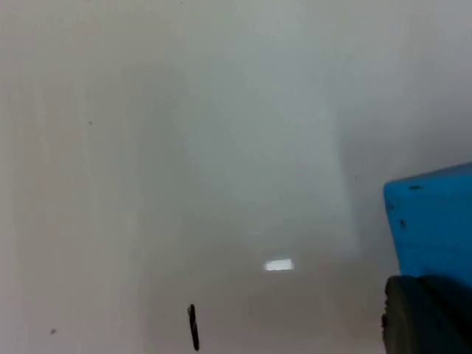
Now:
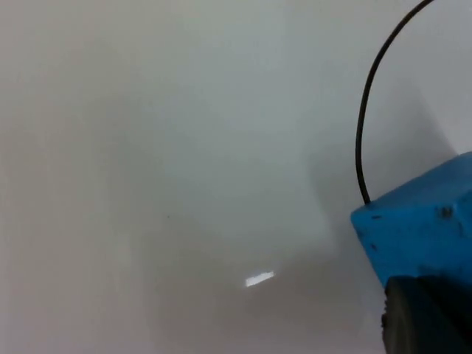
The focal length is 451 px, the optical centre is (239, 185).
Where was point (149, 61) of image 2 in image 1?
[337, 20]
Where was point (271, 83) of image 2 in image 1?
[452, 56]
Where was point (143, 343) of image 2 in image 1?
[316, 301]
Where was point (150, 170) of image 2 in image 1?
[331, 131]
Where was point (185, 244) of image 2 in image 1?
[360, 209]
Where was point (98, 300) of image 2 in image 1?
[277, 254]
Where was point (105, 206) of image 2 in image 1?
[287, 163]
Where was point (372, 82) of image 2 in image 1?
out of view
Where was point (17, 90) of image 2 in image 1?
[212, 36]
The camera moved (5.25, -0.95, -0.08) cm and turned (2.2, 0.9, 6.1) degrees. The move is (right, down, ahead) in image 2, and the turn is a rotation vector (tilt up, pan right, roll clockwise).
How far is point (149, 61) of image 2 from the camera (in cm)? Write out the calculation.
Same point in image 1: (337, 20)
Lens distortion: small
Without the rotation = (337, 20) rotated by (-2.2, -0.9, -6.1) degrees = (311, 31)
Parallax in x = 311 - 149 = 162 px
Pixels from centre = 311 - 239 = 72 px
Depth = (focal length * move right - pixels from centre * move ahead) / parallax = (451 * 5.25 - 72 * (-0.08)) / 162 = (2367.75 - (-5.76)) / 162 = 2373.51 / 162 = 14.7 cm
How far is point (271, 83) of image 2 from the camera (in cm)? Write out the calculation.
Same point in image 1: (452, 56)
Lens distortion: small
Without the rotation = (452, 56) rotated by (-2.2, -0.9, -6.1) degrees = (427, 54)
Parallax in x = 427 - 271 = 156 px
Pixels from centre = 427 - 239 = 188 px
Depth = (focal length * move right - pixels from centre * move ahead) / parallax = (451 * 5.25 - 188 * (-0.08)) / 156 = (2367.75 - (-15.04)) / 156 = 2382.79 / 156 = 15.3 cm
